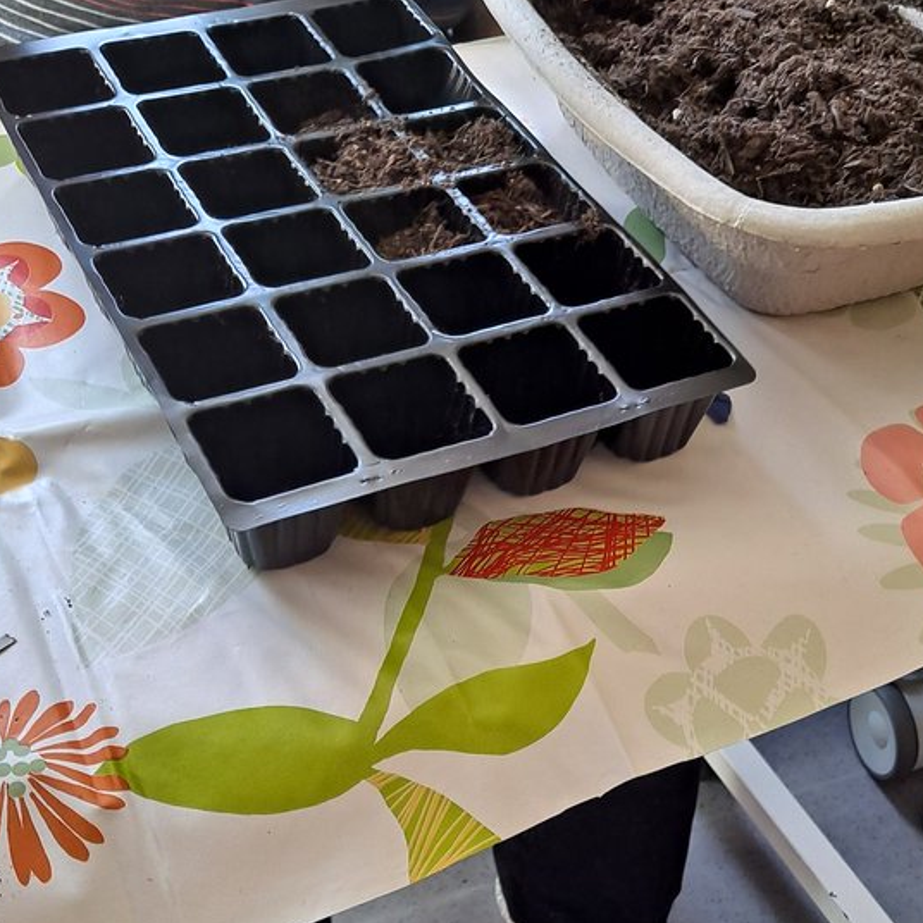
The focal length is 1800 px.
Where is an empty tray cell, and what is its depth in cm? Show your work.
Pixel: (271, 445)
Edges: (195, 441), (350, 446)
Apparent size = sqrt((350 - 195)^2 + (446 - 441)^2) = 155 px
Physical size ≈ 5.8 cm
Depth = focal length * physical size / apparent size = 1800 * 5.8 / 155 = 67.4 cm
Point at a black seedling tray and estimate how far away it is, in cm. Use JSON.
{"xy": [340, 266], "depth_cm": 74.7}
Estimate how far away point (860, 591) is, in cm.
69.8
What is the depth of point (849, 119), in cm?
76.4
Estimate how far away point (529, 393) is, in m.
0.722
